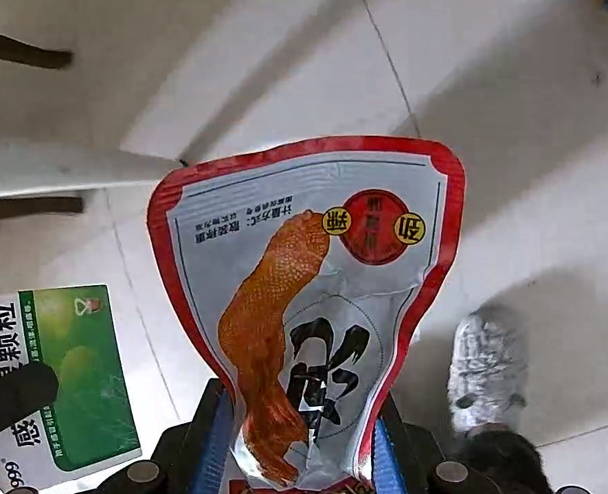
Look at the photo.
What's the camera's distance to point (462,354)? Report lengths in centimeters.
Answer:
approx. 57.4 centimetres
What is the Euclidean distance between point (426,398) and point (252,135)? Report lengths in centimeters.
Answer:
approx. 51.7 centimetres
From the camera's point of view, which is nearer: point (38,6) or point (588,53)?
Answer:
point (588,53)
depth of point (426,398)
Report lengths in centimeters.
Answer:
approx. 63.7 centimetres
